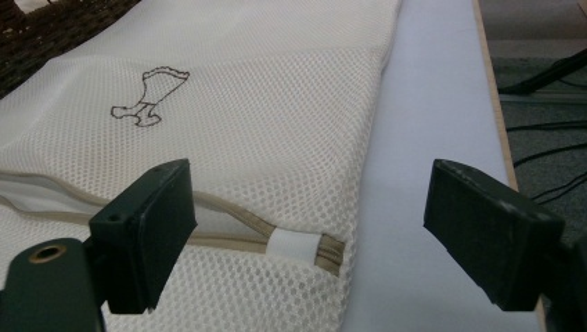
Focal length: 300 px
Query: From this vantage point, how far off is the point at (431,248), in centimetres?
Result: ~15.7 cm
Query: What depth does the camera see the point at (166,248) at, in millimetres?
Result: ~81 mm
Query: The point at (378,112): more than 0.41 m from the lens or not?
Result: No
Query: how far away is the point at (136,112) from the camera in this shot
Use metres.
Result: ~0.264 m
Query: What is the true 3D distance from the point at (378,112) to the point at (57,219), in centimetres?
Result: ~23.3 cm
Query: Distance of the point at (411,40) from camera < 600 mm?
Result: Yes
